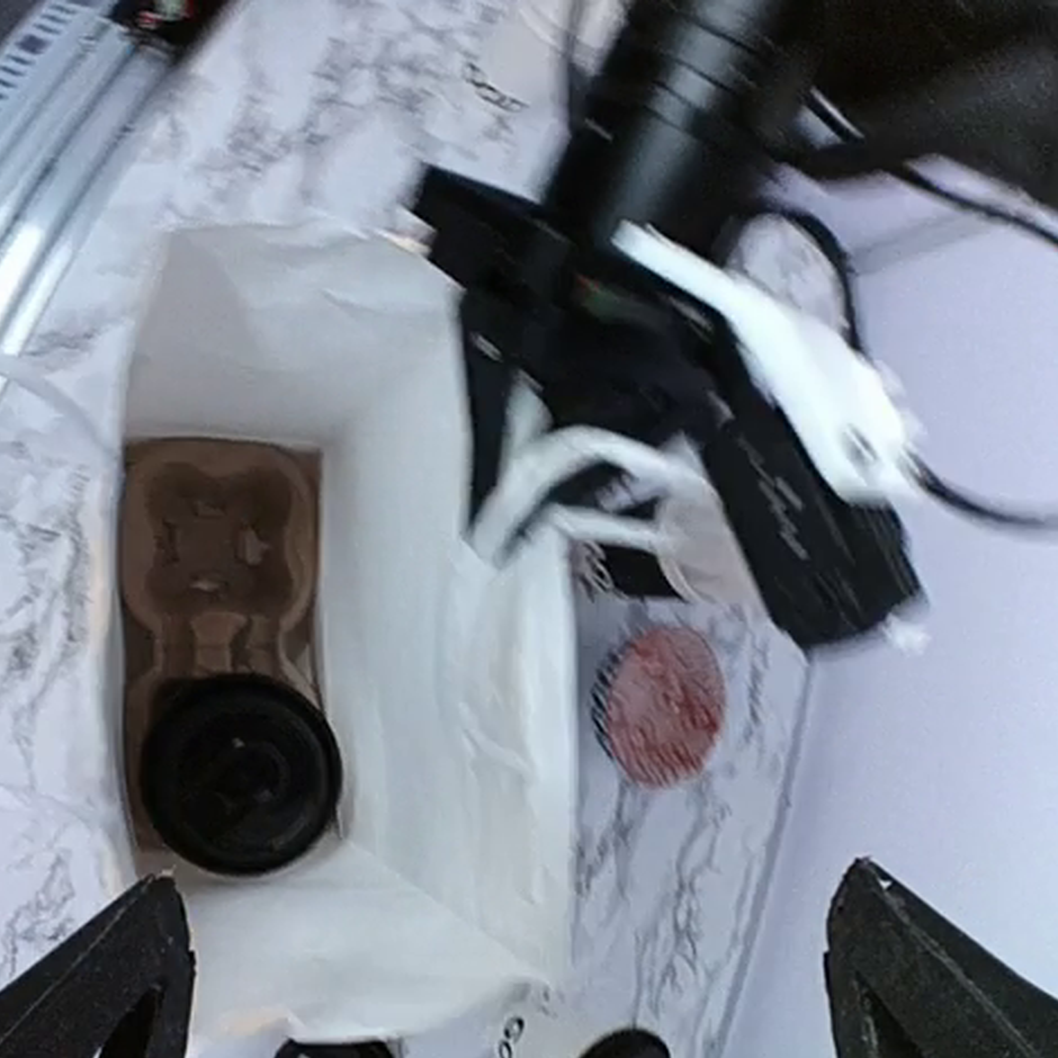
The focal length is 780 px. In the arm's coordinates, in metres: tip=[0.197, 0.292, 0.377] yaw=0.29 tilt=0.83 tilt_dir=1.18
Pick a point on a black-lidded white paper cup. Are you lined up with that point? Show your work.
Black-lidded white paper cup: pixel (550, 1045)
Where the gripper would land, going straight down: (135, 716)
Offset right in the image ≈ 0.237 m
Offset up in the image ≈ -0.227 m
Image right, in the arm's axes = (cos(yaw), sin(yaw)) = (cos(0.29), sin(0.29)) = (0.958, 0.286)
Image up, in the arm's axes = (-sin(yaw), cos(yaw)) = (-0.286, 0.958)
Move = offset right * image right + offset up * image up = 0.237 * (0.958, 0.286) + (-0.227) * (-0.286, 0.958) = (0.292, -0.150) m
Target = tip + move = (0.197, 0.292) + (0.292, -0.150) = (0.489, 0.142) m
Distance to move = sqrt(0.292^2 + (-0.150)^2) = 0.328 m
Lined up (within 0.02 m)? 0.328 >= 0.02, so no
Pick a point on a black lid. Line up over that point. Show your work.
Black lid: pixel (239, 775)
Where the gripper would land, going straight down: (135, 716)
Offset right in the image ≈ 0.032 m
Offset up in the image ≈ -0.017 m
Image right, in the arm's axes = (cos(yaw), sin(yaw)) = (cos(0.29), sin(0.29)) = (0.958, 0.286)
Image up, in the arm's axes = (-sin(yaw), cos(yaw)) = (-0.286, 0.958)
Move = offset right * image right + offset up * image up = 0.032 * (0.958, 0.286) + (-0.017) * (-0.286, 0.958) = (0.036, -0.007) m
Target = tip + move = (0.197, 0.292) + (0.036, -0.007) = (0.233, 0.285) m
Distance to move = sqrt(0.036^2 + (-0.007)^2) = 0.037 m
Lined up before the move (within 0.02 m)? 0.037 >= 0.02, so no
